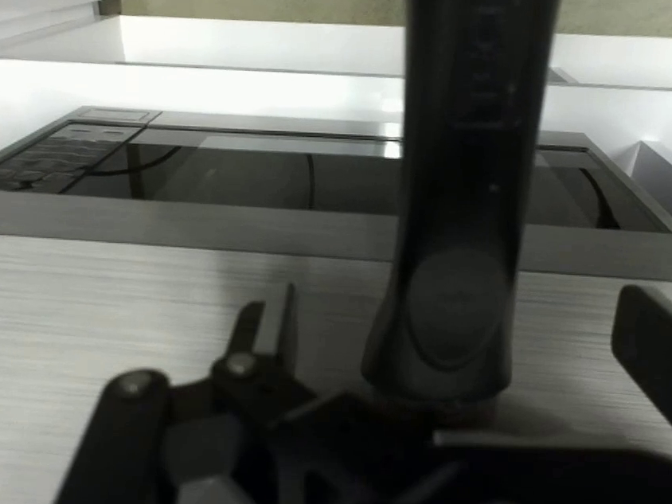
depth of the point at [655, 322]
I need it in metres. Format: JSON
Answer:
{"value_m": 0.141}
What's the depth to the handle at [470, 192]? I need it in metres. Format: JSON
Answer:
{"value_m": 0.104}
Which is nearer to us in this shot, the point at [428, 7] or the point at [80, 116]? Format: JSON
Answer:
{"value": "point at [428, 7]"}
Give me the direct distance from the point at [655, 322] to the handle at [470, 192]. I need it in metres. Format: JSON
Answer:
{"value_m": 0.070}
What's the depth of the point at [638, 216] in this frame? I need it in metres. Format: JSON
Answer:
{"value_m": 0.396}
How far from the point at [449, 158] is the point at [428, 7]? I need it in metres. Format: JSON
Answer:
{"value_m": 0.025}
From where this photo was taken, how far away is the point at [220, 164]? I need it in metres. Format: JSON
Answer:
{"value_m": 0.484}
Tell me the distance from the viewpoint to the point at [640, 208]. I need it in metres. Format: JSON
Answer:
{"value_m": 0.407}
